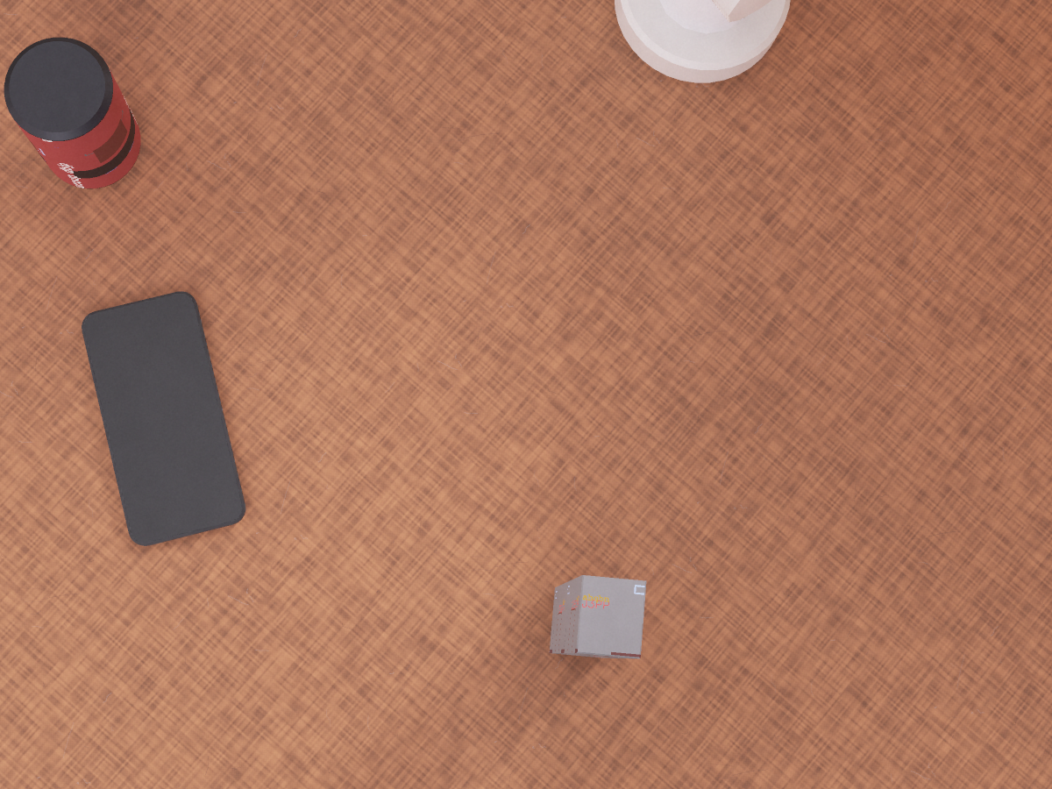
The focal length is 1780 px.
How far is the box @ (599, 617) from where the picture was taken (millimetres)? approx. 989 mm
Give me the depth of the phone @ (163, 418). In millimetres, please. approx. 1176 mm
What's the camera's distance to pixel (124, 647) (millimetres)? approx. 1161 mm
